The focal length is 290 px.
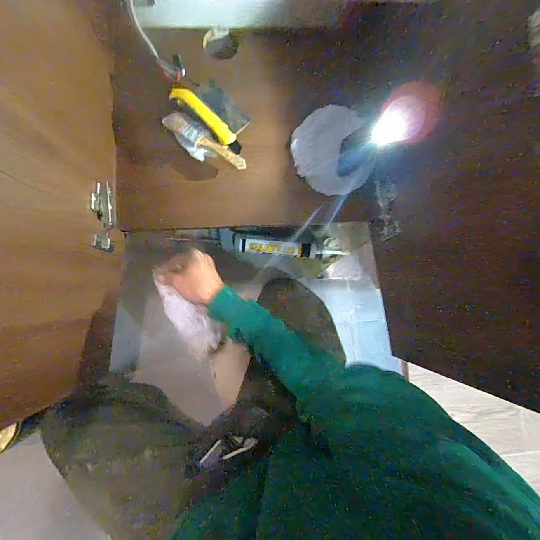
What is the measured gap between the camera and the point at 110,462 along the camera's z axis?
0.503 meters

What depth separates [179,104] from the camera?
53.1cm

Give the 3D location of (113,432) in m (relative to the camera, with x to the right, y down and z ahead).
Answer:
(-0.283, 0.294, 0.524)

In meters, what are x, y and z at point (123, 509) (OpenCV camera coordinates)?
(-0.241, 0.395, 0.477)

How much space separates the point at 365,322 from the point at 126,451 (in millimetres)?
627

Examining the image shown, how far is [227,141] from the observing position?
1.783ft

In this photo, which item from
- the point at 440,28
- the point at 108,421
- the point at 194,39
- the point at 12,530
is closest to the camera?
the point at 440,28

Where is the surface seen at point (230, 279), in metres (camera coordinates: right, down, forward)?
(-0.107, 0.025, 0.790)

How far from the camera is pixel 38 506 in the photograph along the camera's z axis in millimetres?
820

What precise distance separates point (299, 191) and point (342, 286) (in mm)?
297

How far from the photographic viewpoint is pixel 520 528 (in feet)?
0.795

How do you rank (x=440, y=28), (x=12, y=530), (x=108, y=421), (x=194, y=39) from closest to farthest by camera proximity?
(x=440, y=28), (x=108, y=421), (x=194, y=39), (x=12, y=530)

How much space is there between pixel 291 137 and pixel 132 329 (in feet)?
2.023

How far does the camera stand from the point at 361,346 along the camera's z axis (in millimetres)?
804

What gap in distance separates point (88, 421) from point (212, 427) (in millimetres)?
226

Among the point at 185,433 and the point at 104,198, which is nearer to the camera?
the point at 104,198

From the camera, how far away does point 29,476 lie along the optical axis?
83.8 cm

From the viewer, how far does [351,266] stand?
0.819 m

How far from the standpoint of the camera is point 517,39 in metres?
0.327

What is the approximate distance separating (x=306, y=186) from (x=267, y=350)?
1.347 feet

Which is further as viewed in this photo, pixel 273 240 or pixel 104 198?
pixel 273 240

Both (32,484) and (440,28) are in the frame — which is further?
(32,484)
